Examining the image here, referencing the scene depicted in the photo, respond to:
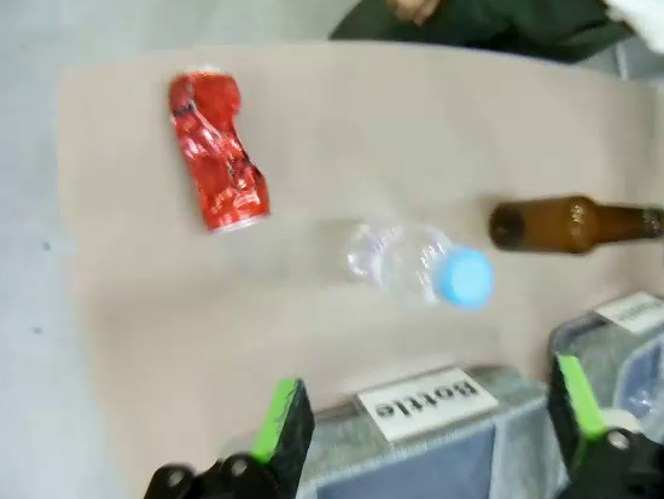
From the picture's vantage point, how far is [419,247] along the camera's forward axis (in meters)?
0.265

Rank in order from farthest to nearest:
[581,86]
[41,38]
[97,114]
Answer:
[41,38] → [581,86] → [97,114]

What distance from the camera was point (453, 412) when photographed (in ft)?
1.136

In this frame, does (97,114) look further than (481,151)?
No

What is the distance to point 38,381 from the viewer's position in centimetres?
105.4

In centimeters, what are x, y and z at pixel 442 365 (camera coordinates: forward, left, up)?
(41.9, -11.0, -11.6)

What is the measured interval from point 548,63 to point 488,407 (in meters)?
0.407

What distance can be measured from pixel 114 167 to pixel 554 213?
37.0 centimetres

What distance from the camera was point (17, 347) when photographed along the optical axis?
1038 millimetres

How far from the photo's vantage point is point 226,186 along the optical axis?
310mm

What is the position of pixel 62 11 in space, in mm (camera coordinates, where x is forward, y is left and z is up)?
(1067, 869, 764)

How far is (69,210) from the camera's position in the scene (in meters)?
0.315

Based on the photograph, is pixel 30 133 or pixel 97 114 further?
pixel 30 133

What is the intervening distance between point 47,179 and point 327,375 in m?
1.121

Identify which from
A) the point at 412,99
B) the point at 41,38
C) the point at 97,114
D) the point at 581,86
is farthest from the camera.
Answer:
the point at 41,38

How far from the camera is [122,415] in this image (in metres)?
0.327

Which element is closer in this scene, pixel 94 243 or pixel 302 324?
pixel 94 243

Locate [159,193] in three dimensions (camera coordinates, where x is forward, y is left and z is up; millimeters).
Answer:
(337, 140, 46)

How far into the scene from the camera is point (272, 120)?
1.196ft

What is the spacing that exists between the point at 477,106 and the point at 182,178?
0.301 meters

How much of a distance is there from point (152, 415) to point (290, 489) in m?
0.280

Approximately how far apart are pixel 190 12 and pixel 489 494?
143.2cm

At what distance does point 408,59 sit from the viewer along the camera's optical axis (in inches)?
15.89
